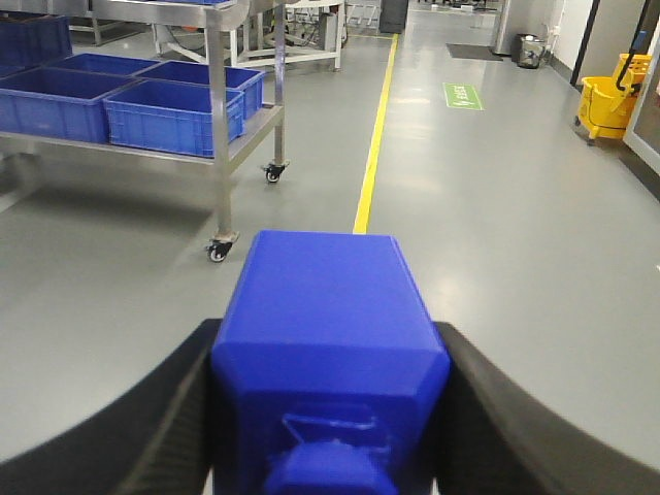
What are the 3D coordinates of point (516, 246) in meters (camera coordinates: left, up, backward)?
(-0.756, -0.065, -2.129)

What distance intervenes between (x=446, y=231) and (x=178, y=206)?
1.16 meters

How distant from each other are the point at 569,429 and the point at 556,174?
2.98 meters

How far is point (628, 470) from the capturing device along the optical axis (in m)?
0.07

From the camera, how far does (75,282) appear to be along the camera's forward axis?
5.746ft

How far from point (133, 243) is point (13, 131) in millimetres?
563

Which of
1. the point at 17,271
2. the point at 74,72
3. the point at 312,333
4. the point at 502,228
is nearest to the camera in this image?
the point at 312,333

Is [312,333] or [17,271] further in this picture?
[17,271]

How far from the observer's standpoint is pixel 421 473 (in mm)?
97

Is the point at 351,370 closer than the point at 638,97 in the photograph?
Yes

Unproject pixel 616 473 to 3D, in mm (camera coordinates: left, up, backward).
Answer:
(-35, -30, -65)

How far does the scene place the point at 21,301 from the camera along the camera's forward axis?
1653mm

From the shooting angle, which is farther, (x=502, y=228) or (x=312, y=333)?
(x=502, y=228)

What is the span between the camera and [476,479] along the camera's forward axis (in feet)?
0.27

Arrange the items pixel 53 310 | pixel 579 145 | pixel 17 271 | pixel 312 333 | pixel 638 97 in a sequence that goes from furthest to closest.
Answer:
pixel 579 145, pixel 638 97, pixel 17 271, pixel 53 310, pixel 312 333

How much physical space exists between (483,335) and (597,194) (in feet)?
4.55

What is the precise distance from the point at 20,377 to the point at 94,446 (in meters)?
1.58

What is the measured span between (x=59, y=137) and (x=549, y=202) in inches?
83.90

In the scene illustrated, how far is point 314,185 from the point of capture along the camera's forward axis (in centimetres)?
252.2

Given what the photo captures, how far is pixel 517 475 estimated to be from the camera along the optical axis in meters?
0.07

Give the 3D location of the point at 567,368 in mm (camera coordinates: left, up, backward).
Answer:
(-699, -410, -1544)

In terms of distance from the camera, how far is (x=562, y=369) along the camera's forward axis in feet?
5.05

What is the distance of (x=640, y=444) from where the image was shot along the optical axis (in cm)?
131.9
